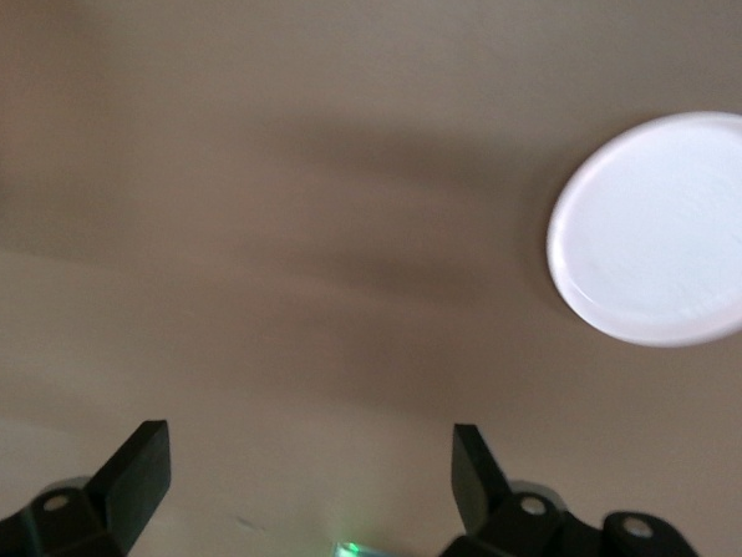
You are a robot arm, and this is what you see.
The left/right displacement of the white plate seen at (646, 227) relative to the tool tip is 25 cm right.
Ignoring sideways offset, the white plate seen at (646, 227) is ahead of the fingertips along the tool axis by 22 cm.
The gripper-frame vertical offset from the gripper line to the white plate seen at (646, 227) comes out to 6 cm up.
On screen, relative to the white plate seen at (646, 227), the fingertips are lower.
